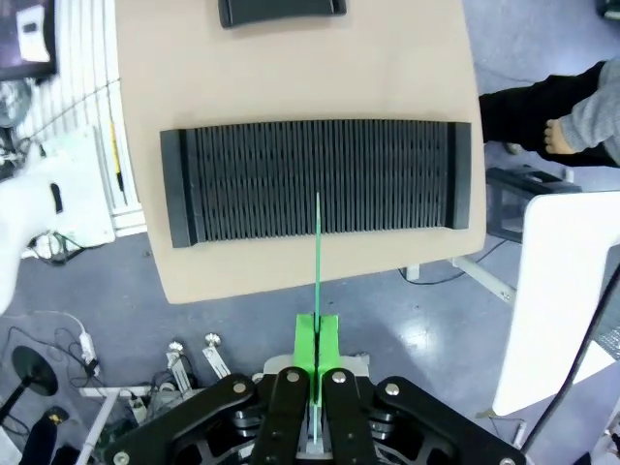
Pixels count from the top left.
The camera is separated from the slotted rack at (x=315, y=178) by 526 mm.
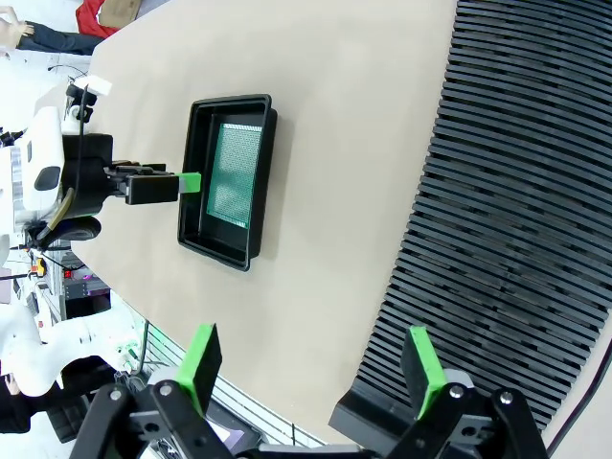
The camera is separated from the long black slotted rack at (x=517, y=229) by 218 mm.
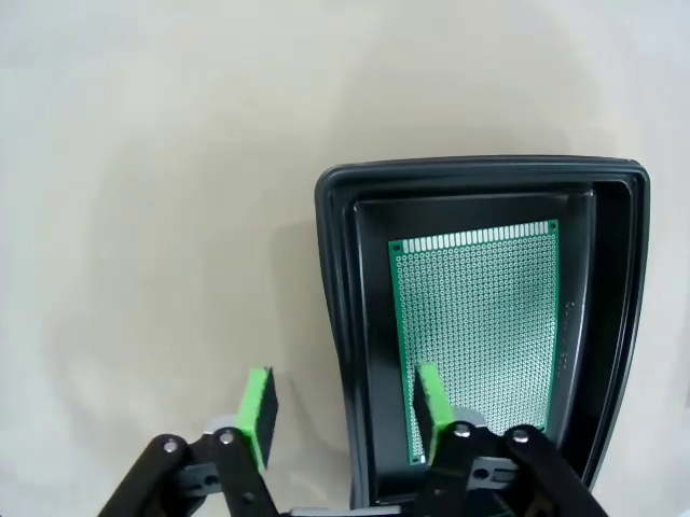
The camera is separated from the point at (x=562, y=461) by 84 mm.
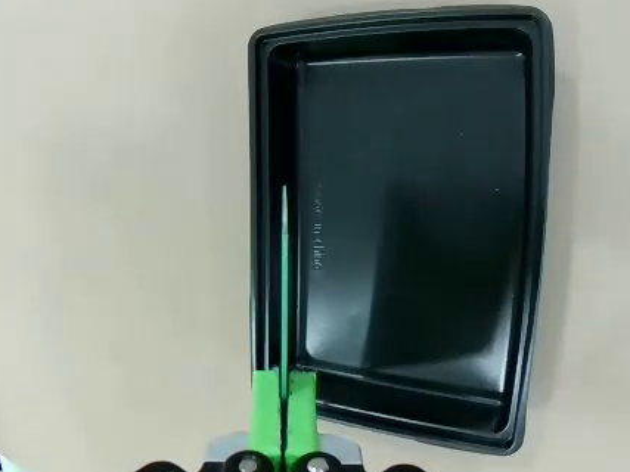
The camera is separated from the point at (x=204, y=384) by 322 mm.
